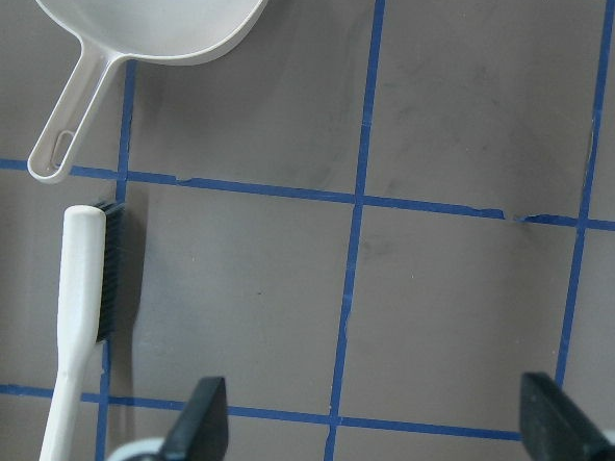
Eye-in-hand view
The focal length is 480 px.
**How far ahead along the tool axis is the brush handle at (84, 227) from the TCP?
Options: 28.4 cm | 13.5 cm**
28.4 cm

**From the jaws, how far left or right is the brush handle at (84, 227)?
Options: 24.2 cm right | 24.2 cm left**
24.2 cm left

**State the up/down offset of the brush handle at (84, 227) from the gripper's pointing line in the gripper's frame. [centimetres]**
1.7 cm up

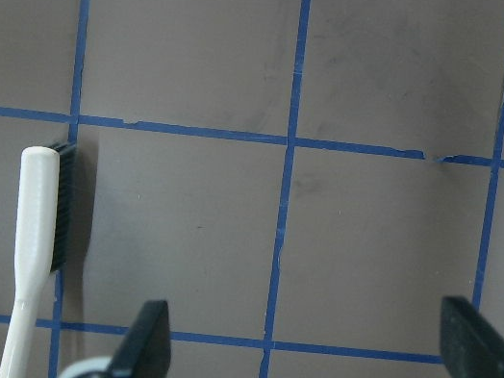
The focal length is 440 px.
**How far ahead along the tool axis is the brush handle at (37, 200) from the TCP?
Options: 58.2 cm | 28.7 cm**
28.7 cm

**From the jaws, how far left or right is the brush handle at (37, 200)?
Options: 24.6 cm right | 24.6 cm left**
24.6 cm left

